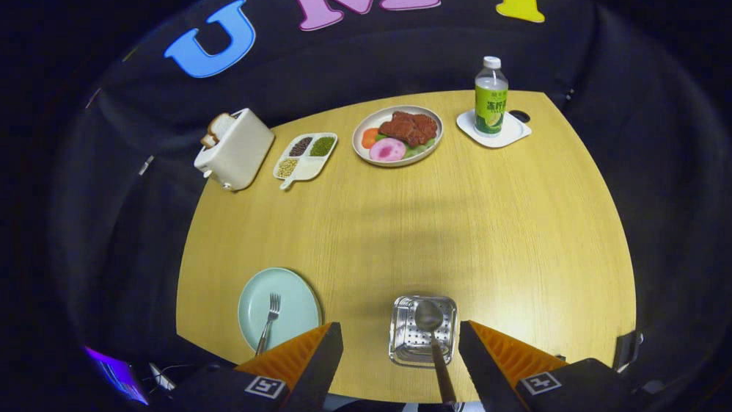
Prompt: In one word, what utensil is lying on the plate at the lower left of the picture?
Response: Fork

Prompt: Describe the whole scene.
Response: A light wooden table is set with food and kitchen items, including a toaster, a bottle, a plate of food and a divided dish. Nearer the camera are a pale blue-green plate with a fork and a metal container with a long-handled utensil. Dark fabric surrounds the table, with colourful letters on it at the top.

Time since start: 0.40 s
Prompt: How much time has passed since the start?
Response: 0.40 s

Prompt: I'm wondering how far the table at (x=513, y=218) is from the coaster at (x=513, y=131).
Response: 243 mm

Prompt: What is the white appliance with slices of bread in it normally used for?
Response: It is used for toasting bread.

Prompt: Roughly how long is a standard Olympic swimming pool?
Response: 50 metres

